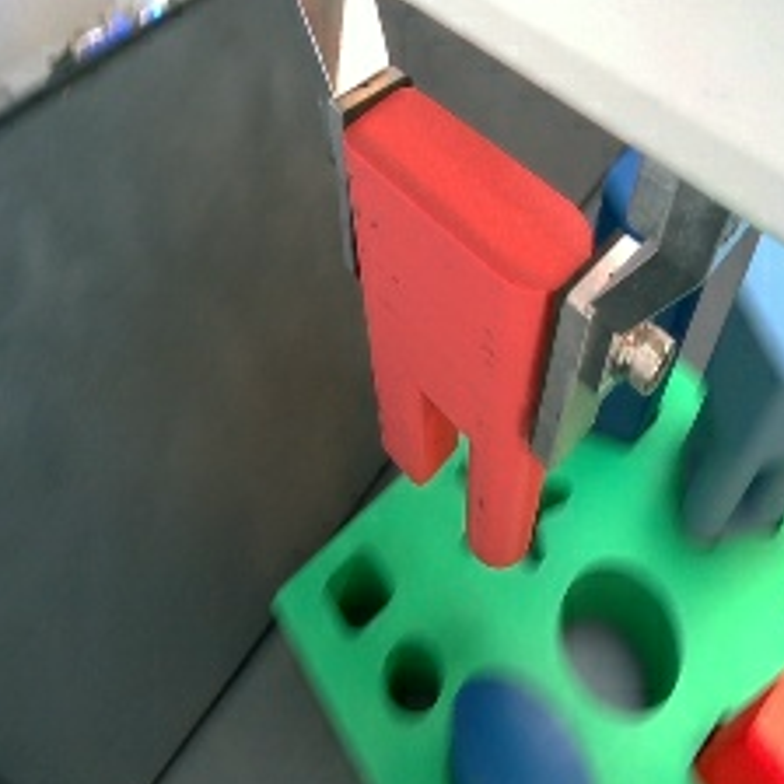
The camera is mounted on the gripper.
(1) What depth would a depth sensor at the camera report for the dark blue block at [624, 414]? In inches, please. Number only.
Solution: 10.5
